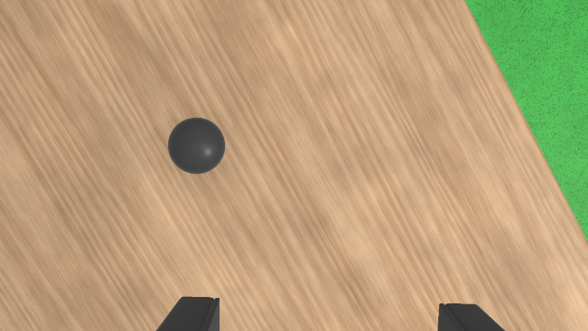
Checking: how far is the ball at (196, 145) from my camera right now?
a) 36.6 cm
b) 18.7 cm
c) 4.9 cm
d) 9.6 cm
a)
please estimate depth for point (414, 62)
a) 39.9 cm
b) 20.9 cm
a)
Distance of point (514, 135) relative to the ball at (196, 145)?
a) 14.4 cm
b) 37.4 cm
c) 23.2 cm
c)
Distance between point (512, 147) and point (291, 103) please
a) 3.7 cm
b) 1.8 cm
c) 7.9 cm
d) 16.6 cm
d)
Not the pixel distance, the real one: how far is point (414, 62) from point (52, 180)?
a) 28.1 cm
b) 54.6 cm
a)
